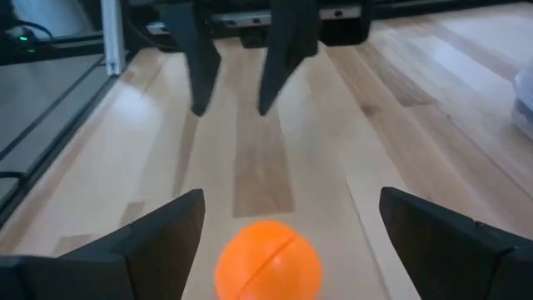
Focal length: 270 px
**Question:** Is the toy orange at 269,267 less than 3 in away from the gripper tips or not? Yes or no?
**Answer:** yes

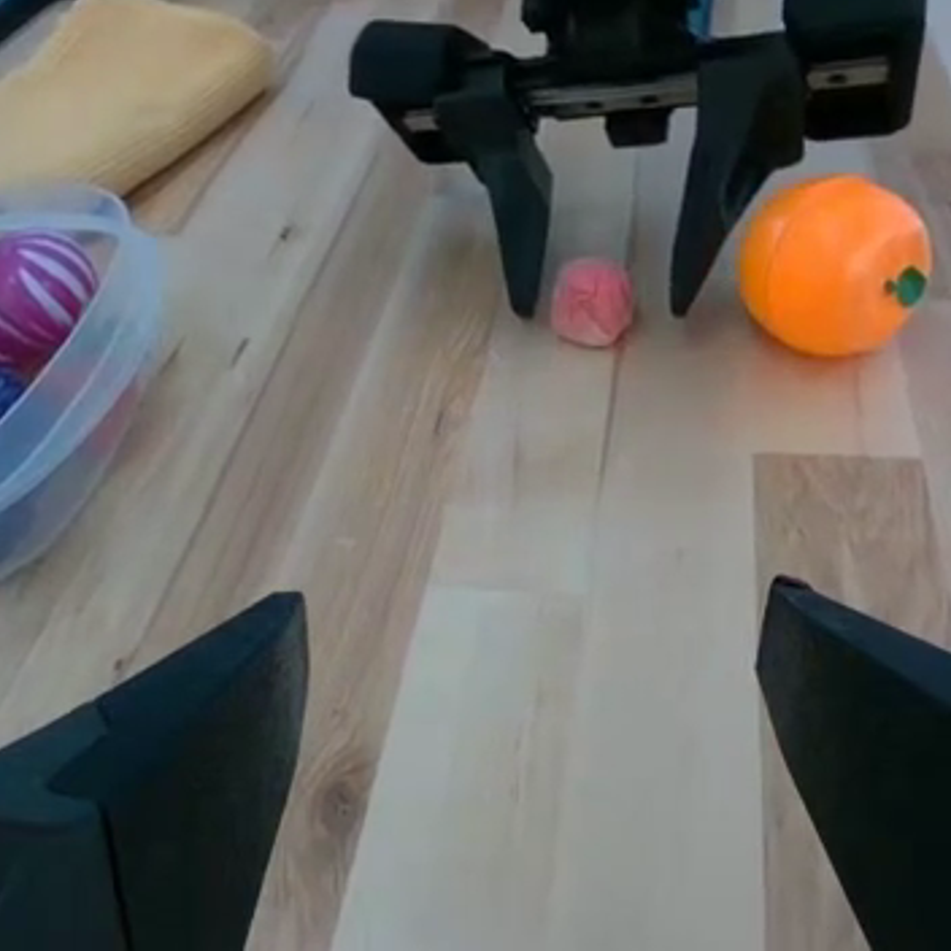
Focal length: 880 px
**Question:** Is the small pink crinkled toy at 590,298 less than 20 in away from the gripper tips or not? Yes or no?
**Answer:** yes

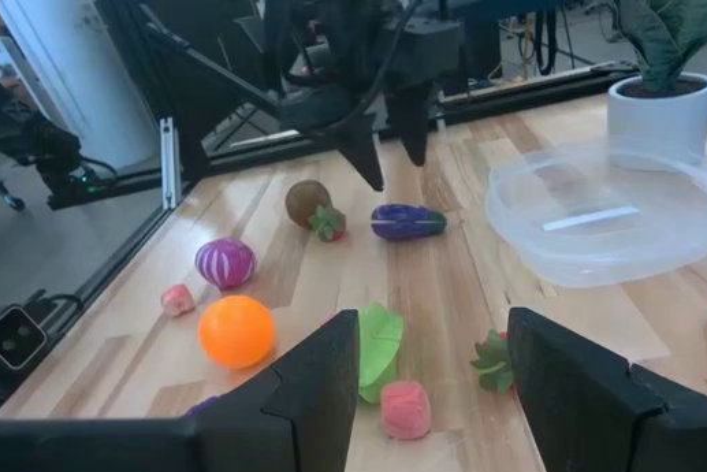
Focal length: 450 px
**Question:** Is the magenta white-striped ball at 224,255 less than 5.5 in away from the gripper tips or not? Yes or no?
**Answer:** no

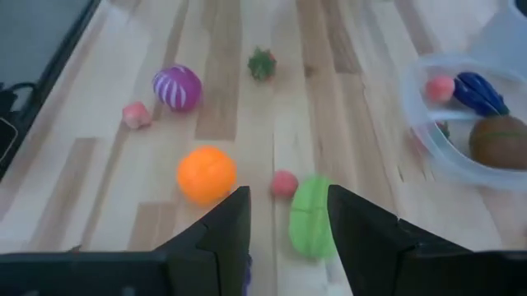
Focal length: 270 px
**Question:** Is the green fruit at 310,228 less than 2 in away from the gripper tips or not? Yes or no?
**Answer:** no

